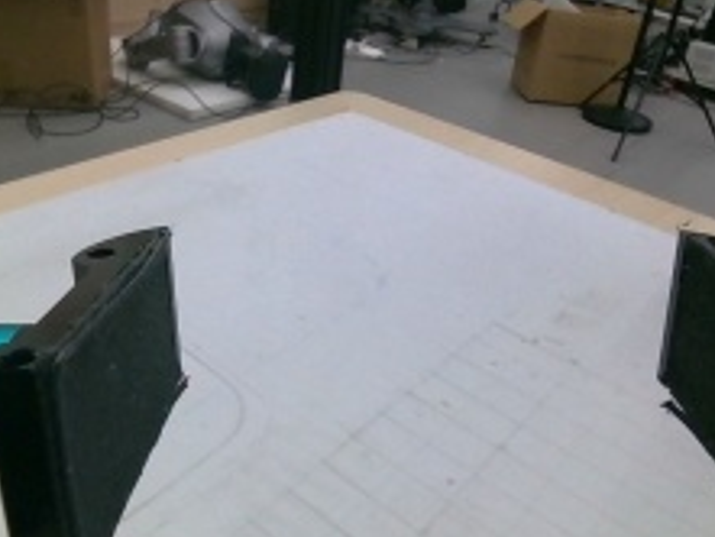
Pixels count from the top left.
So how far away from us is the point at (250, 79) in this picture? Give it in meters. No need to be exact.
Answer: Depth: 2.42 m.
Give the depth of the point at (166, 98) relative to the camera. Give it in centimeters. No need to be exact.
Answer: 234 cm or so.
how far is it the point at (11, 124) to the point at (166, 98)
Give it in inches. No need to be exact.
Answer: Around 20 in, point to point.
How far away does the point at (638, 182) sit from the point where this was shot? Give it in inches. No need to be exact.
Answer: 88 in or so.
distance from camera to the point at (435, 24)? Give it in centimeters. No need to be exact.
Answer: About 364 cm.
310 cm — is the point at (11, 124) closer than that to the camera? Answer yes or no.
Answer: Yes
